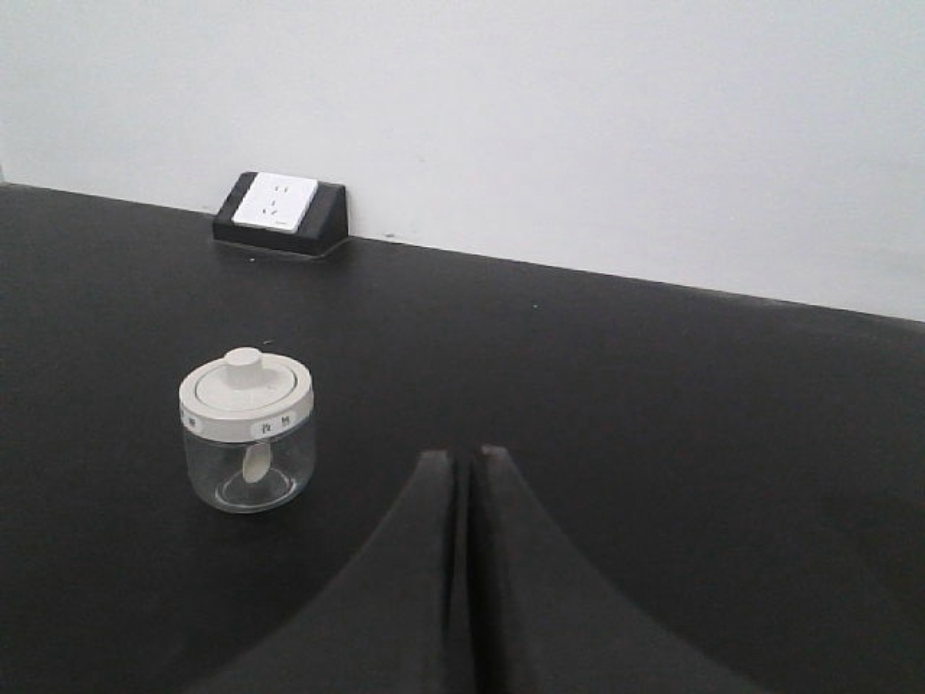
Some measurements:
the round off-white knobbed lid at pixel (249, 396) aperture needed (meters):
0.08
